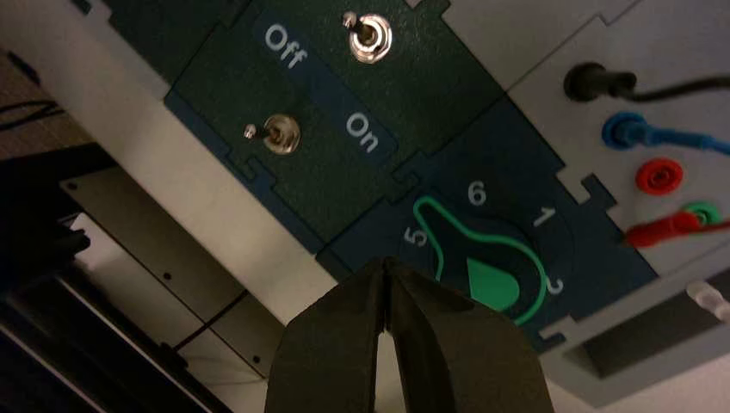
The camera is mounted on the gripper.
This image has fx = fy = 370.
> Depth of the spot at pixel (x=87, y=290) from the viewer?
Around 0.327 m.
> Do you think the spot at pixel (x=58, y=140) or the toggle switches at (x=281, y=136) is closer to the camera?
The toggle switches at (x=281, y=136) is closer to the camera.
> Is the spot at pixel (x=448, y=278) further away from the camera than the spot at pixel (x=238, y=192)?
No
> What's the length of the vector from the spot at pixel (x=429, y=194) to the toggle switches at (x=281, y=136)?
Straight line: 0.067 m.
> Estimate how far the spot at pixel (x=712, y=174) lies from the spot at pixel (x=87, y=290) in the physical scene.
Estimated: 0.432 m.
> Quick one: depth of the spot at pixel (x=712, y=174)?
The depth is 0.132 m.
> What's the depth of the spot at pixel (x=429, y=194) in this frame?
Close to 0.154 m.
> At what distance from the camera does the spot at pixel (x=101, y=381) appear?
Somewhere near 0.290 m.
